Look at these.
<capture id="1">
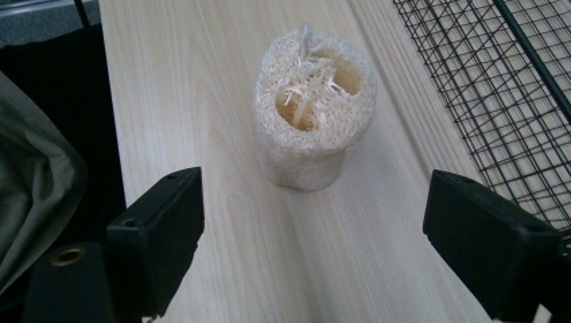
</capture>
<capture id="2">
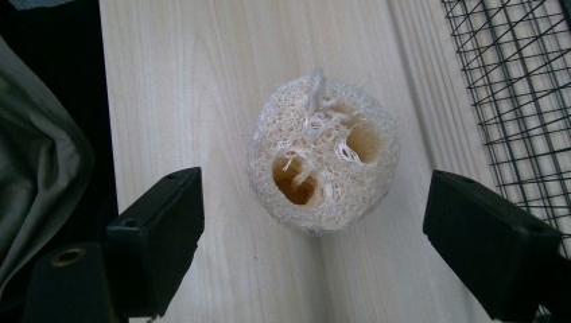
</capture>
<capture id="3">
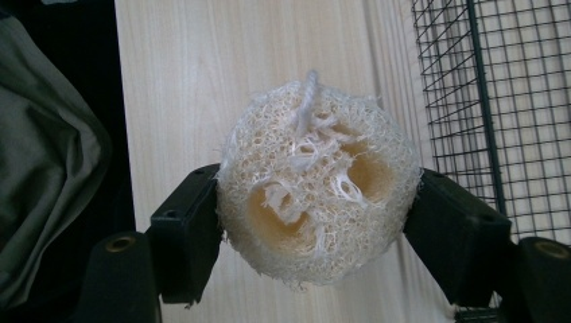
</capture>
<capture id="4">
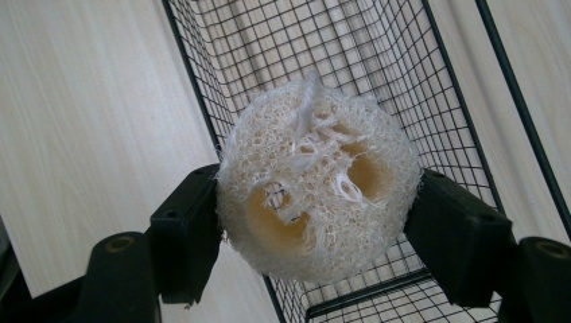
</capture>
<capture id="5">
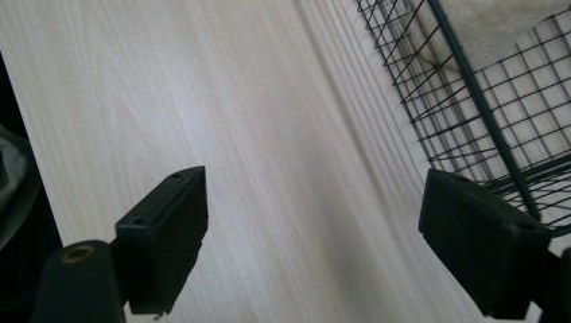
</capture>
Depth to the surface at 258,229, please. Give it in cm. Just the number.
18.7
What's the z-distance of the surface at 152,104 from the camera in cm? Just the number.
19.9
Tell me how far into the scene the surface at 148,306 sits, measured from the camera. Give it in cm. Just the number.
6.8
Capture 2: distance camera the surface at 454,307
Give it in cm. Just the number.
17.5
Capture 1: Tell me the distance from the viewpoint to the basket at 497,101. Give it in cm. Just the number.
22.5
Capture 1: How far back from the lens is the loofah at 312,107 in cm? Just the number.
13.9
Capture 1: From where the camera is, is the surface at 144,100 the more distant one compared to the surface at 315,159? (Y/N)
Y
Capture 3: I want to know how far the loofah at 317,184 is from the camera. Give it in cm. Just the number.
7.1
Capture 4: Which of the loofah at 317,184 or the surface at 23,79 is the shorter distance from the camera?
loofah at 317,184
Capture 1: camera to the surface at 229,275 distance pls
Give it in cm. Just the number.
18.8
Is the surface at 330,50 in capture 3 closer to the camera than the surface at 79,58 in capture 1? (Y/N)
Y
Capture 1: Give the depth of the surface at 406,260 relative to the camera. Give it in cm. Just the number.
19.1
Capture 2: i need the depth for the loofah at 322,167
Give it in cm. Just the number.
11.5
